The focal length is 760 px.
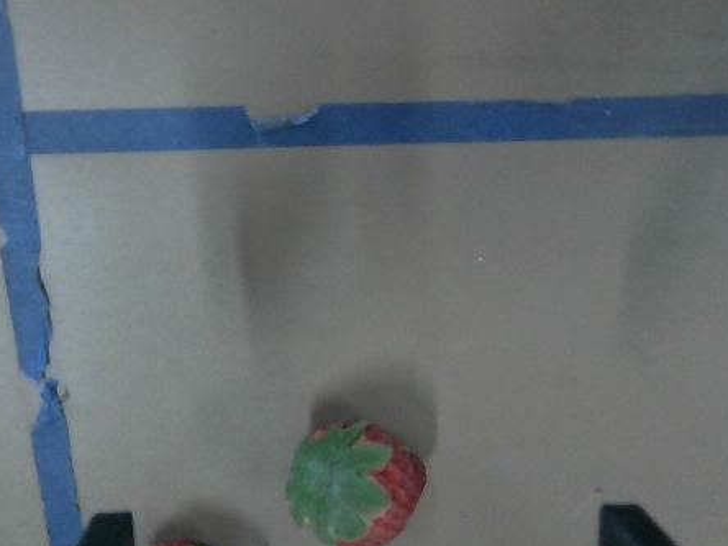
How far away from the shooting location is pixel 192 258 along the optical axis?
0.589ft

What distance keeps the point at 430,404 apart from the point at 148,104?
4.16 inches

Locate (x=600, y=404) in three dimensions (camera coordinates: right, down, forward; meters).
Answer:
(0.064, 0.035, 0.212)

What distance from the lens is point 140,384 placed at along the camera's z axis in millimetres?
192

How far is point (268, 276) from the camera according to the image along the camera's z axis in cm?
18.4

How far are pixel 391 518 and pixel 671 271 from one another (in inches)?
3.68

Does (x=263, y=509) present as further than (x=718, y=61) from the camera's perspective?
Yes

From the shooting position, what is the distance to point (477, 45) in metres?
0.17

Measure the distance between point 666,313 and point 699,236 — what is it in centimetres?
2.2

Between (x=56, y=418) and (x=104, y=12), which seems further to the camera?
(x=56, y=418)

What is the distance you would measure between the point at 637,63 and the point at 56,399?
161mm

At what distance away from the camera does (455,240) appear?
7.36 inches

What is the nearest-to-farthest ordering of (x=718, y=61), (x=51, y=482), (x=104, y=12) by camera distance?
(x=104, y=12), (x=718, y=61), (x=51, y=482)

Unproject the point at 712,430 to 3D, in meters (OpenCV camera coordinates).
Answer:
(0.096, 0.044, 0.221)

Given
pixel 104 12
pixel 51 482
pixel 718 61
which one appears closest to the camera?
pixel 104 12

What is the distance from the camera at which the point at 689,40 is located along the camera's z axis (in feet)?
0.57

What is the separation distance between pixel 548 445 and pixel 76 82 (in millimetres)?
154

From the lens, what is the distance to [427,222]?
18.4 cm

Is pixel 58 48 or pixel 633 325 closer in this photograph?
pixel 58 48

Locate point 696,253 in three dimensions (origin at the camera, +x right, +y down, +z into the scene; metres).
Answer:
(0.083, -0.005, 0.197)

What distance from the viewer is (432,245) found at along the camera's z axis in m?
0.19

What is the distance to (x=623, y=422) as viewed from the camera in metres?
0.22
